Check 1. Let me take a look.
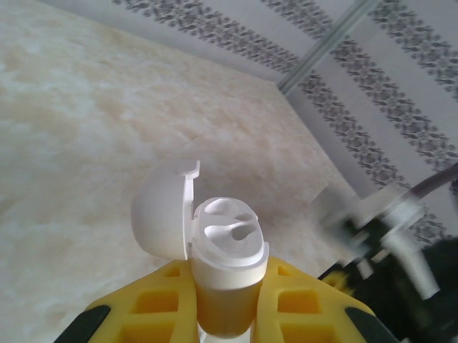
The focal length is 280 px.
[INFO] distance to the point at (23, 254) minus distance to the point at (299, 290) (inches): 5.8
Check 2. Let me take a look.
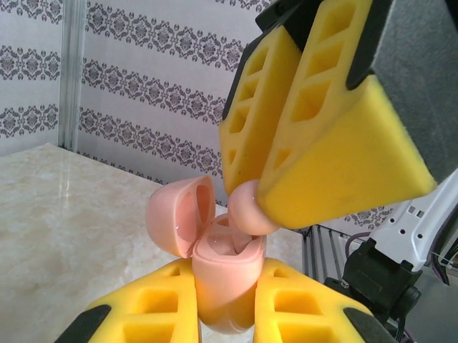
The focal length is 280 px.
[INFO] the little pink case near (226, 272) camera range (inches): 3.0
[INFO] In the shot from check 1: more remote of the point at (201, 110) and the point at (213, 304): point at (201, 110)
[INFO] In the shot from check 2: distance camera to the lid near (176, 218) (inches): 3.3
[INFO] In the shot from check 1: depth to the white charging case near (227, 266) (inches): 2.7
